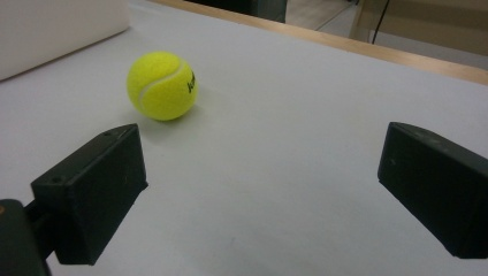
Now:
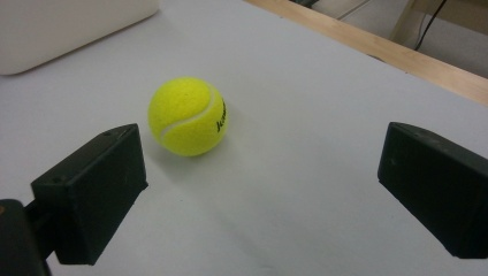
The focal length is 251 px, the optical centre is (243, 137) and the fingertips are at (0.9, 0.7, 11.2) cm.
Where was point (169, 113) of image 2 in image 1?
[145, 75]
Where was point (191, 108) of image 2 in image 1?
[164, 70]
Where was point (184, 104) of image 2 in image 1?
[157, 66]
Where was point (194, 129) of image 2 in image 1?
[168, 87]
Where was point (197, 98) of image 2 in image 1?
[168, 62]
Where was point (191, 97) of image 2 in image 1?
[163, 61]
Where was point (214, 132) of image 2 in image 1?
[186, 92]
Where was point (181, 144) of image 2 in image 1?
[157, 102]
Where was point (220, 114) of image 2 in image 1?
[190, 77]
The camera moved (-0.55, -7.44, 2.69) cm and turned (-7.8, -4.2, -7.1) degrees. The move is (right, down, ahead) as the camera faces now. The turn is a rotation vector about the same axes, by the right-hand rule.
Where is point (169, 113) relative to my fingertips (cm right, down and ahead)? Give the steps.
Same point in image 1: (145, 75)
Lens distortion: small
Without the rotation = (145, 75) rotated by (7.8, 4.2, 7.1) degrees = (172, 28)
Shift in y = 28 − 113 = -85 px
Pixels from centre = 28 − 137 = -109 px
Depth = (focal length × move down − pixels from centre × move ahead) / shift = (251 × (-7.44) − (-109) × 2.69) / (-85) = (-1867.44 − (-293.21)) / (-85) = -1574.23 / (-85) = 18.5 cm
Right of the camera = (x − centre x) × depth / focal length = (169 − 243) × 18.5 / 251 = -5.5 cm
Down from the camera = (y − centre y) × depth / focal length = (113 − 137) × 18.5 / 251 = -1.8 cm
From the fingertips = (right, down, depth) − fingertips = (-5.5, -1.8, 18.5) − (0.9, 0.7, 11.2) = (-6.4, -2.5, 7.3) cm
Would closing now pinch that exact spot? no
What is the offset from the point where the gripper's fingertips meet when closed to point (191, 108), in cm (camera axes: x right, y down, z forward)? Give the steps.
Same point in image 1: (164, 70)
Lens distortion: small
Without the rotation = (164, 70) rotated by (7.8, 4.2, 7.1) degrees = (192, 25)
Shift in y = 25 − 108 = -83 px
Pixels from centre = 25 − 137 = -112 px
Depth = (focal length × move down − pixels from centre × move ahead) / shift = (251 × (-7.44) − (-112) × 2.69) / (-83) = (-1867.44 − (-301.28)) / (-83) = -1566.16 / (-83) = 18.9 cm
Right of the camera = (x − centre x) × depth / focal length = (191 − 243) × 18.9 / 251 = -3.9 cm
Down from the camera = (y − centre y) × depth / focal length = (108 − 137) × 18.9 / 251 = -2.2 cm
From the fingertips = (right, down, depth) − fingertips = (-3.9, -2.2, 18.9) − (0.9, 0.7, 11.2) = (-4.8, -2.9, 7.7) cm
Would closing now pinch that exact spot? no
